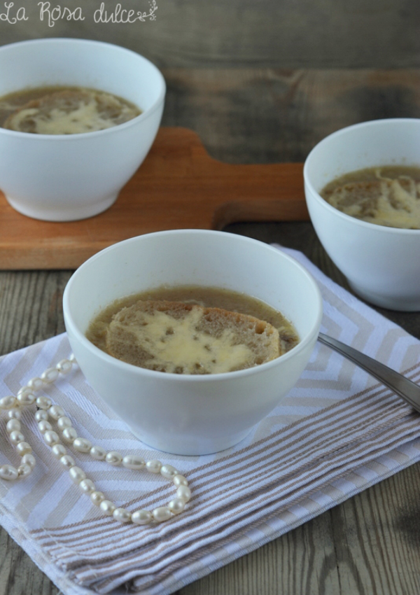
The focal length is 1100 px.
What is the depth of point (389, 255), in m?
0.695
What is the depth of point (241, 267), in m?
0.644
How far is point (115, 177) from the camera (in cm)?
78.7
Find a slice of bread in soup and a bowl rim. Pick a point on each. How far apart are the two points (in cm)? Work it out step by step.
Slice of bread in soup: pixel (189, 338), depth ≈ 60.0 cm
Bowl rim: pixel (180, 376), depth ≈ 53.3 cm
Offset in the image plane ≈ 1.6 cm
Depth offset = 60.0 - 53.3 = 6.7 cm
Straight-line distance = √(offset in the image plane² + depth offset²) = √(1.6² + 6.7²) = 6.9 cm
